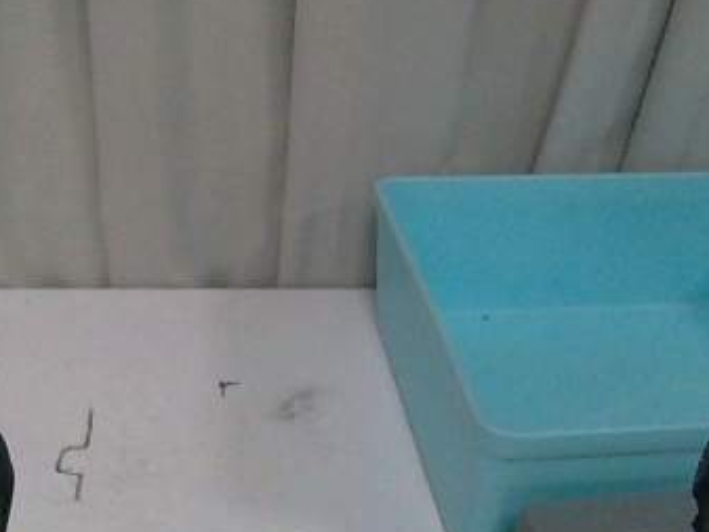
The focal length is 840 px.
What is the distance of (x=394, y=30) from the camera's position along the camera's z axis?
1.613 ft

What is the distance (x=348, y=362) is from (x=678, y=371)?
0.208 m

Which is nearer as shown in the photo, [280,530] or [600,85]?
[280,530]

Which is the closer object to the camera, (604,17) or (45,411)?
(45,411)

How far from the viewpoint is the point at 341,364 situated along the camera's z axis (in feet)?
1.748

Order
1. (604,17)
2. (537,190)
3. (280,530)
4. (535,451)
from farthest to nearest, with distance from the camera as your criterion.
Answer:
(537,190)
(604,17)
(280,530)
(535,451)

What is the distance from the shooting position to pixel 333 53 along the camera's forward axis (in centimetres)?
49.0

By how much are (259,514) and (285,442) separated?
5.3 centimetres

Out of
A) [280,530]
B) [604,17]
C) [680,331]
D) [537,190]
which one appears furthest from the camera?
[680,331]

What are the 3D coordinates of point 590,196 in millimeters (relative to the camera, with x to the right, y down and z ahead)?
(150, -45, 562)

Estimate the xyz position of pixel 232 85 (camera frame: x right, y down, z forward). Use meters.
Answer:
(-0.075, -0.110, 0.505)

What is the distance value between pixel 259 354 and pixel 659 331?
0.271 metres

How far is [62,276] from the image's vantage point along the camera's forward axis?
0.578 metres

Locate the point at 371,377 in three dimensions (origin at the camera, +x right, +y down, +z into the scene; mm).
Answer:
(9, 69, 525)

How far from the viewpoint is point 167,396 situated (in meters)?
0.494

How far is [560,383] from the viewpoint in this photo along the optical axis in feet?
1.744

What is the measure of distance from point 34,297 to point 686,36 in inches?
17.87

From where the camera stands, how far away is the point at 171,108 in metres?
0.506

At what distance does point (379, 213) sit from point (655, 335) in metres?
0.212

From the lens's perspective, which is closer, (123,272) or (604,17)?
(604,17)

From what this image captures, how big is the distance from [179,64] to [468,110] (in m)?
0.186

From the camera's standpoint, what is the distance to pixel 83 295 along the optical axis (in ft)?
1.896

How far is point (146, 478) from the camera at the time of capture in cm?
43.7
